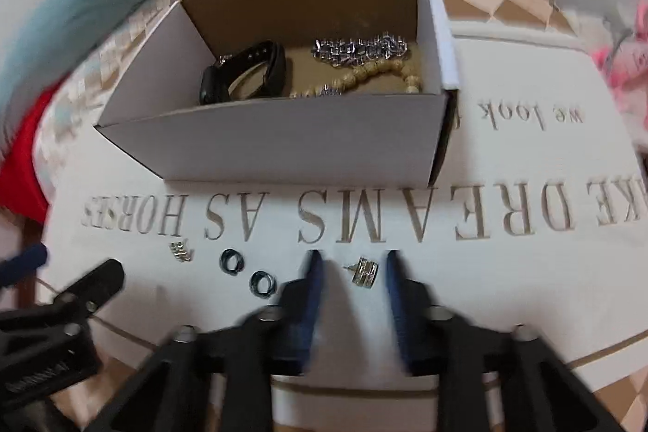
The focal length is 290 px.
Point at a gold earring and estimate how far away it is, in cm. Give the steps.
Pixel: (366, 272)
Edges: (347, 266), (376, 277)
Apparent size = √((376 - 347)² + (277 - 266)²) = 31 px
Physical size ≈ 1.5 cm
Depth = focal length × physical size / apparent size = 290 × 1.5 / 31 = 14.0 cm
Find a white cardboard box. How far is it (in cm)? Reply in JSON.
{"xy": [282, 145], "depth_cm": 11.6}
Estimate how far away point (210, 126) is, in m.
0.105
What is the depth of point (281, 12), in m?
0.171
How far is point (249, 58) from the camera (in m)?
0.187
